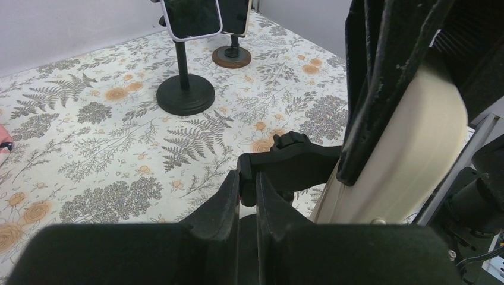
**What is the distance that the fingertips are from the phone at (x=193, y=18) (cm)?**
28.1 cm

